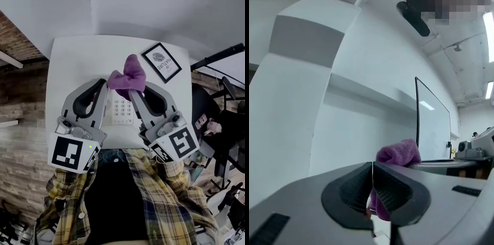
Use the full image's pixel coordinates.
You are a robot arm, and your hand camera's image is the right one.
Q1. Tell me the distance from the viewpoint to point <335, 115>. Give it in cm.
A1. 59.3cm.

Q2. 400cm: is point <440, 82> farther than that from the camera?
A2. No.

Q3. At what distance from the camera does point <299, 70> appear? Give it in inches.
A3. 13.0in.

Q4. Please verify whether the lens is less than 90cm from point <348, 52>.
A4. Yes.

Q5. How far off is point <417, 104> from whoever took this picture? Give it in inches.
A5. 25.6in.

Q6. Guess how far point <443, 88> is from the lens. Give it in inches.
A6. 77.2in.

